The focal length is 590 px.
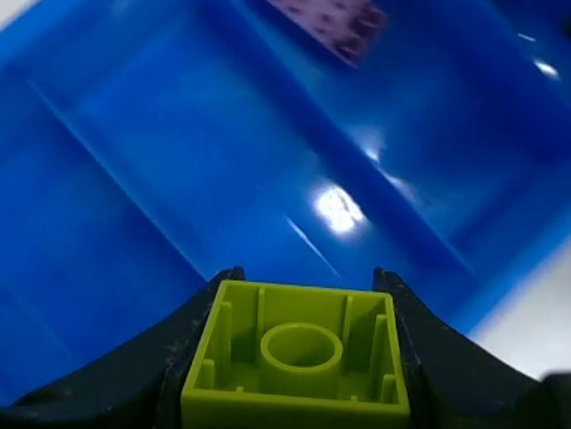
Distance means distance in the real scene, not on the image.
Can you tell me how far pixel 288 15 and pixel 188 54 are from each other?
54 mm

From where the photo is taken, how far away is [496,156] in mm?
300

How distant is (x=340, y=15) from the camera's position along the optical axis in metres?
0.28

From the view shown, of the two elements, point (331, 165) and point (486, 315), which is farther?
point (331, 165)

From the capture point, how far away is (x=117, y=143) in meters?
0.29

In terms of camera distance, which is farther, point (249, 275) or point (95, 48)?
point (249, 275)

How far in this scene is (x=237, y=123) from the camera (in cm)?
29.3

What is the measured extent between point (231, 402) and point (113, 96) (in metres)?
0.23

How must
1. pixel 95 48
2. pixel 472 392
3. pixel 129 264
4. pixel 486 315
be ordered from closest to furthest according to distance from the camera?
pixel 472 392 < pixel 486 315 < pixel 95 48 < pixel 129 264

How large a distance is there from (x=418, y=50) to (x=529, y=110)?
6.5 centimetres

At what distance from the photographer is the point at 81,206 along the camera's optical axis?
290mm

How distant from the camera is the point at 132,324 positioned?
0.953 ft

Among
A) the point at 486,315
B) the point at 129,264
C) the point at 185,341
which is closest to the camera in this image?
the point at 185,341

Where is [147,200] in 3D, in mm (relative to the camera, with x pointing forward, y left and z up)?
(291, 66, 7)

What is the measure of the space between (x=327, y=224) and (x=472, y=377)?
0.22 meters

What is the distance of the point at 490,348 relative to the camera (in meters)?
0.30

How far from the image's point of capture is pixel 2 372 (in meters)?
0.23

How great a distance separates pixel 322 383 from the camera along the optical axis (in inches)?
3.86

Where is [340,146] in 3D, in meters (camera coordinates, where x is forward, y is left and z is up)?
(0.267, -0.026, 0.031)

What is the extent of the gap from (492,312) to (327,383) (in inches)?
5.47

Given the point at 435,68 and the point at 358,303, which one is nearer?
the point at 358,303

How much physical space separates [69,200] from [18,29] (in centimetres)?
9.8

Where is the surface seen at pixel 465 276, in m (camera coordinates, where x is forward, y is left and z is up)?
(0.245, -0.077, -0.026)
